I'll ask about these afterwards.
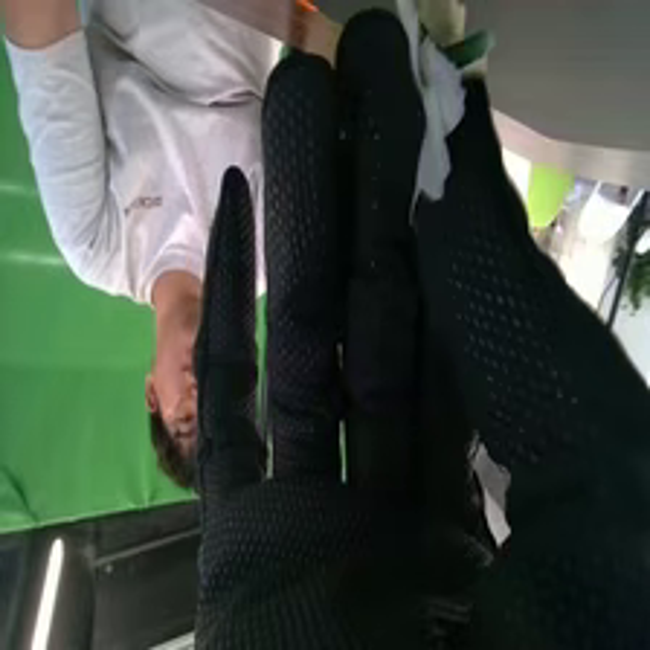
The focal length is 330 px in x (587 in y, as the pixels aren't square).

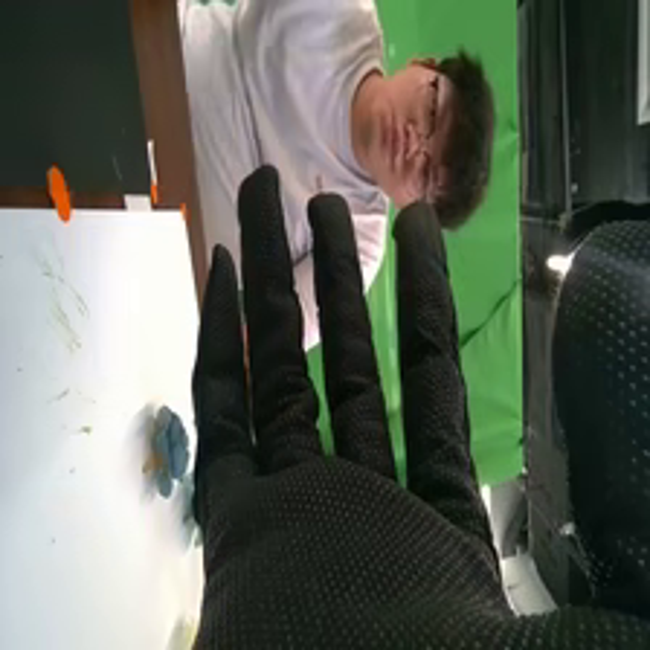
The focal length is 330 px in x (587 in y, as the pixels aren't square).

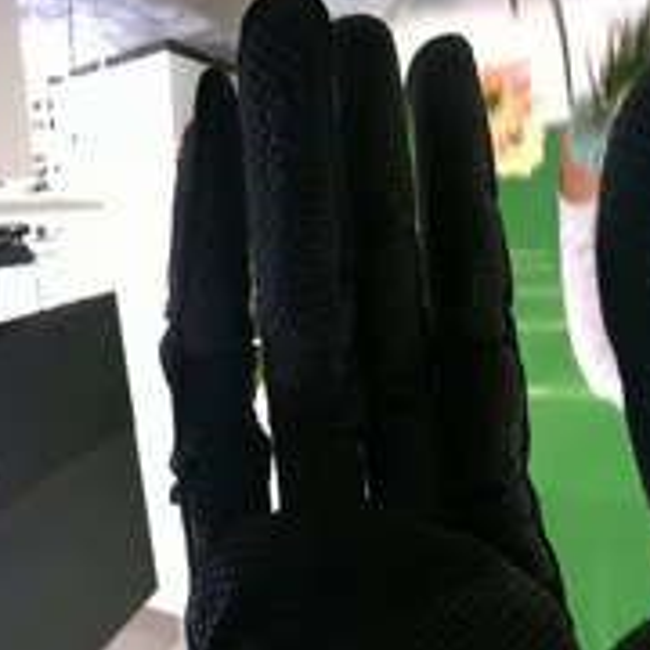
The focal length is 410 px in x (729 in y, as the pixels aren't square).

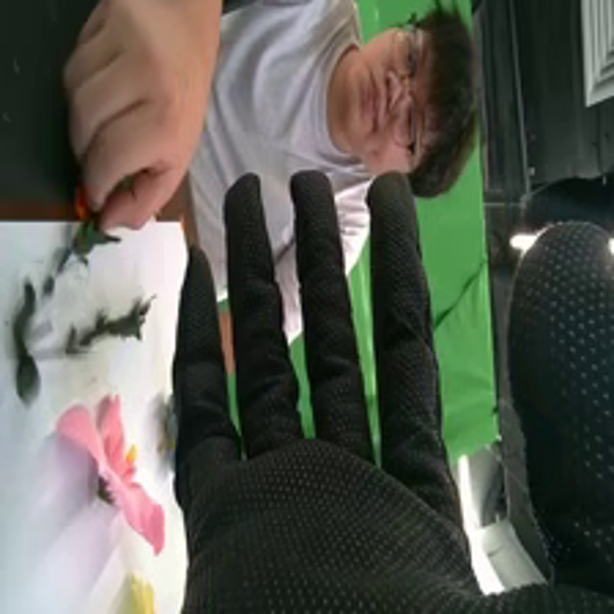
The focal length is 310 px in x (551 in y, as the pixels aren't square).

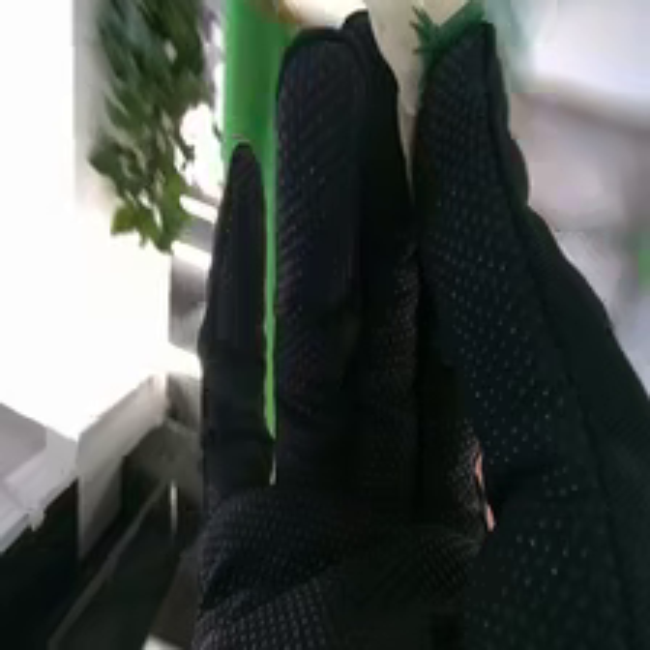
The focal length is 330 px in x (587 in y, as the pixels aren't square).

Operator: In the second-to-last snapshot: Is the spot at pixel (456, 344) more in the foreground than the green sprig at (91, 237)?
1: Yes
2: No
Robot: 2
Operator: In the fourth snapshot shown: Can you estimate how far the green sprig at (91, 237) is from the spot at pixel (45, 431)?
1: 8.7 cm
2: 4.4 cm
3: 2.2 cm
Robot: 1
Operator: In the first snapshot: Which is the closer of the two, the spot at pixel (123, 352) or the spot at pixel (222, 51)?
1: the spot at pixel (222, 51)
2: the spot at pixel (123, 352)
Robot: 1
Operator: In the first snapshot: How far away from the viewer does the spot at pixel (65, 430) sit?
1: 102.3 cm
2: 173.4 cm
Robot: 1
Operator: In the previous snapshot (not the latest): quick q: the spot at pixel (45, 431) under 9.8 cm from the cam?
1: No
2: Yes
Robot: 1
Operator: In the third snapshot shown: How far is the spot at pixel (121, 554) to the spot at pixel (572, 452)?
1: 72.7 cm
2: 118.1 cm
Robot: 2
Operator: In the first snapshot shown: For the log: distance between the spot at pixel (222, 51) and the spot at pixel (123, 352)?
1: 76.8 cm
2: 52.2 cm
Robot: 1
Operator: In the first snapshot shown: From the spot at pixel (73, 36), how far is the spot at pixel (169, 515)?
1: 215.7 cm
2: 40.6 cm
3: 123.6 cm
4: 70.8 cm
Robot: 1
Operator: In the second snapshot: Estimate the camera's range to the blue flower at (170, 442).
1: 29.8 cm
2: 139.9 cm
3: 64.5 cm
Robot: 1
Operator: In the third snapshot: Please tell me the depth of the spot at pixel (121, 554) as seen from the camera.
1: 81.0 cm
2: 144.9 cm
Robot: 1
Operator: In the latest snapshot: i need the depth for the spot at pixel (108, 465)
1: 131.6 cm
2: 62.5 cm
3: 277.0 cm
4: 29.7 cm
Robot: 3
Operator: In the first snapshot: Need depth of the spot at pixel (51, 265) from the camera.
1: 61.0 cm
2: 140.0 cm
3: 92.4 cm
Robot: 3
